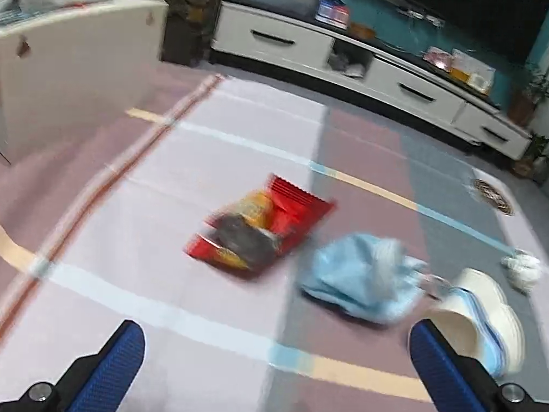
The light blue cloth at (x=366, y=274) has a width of 5.1 centimeters.
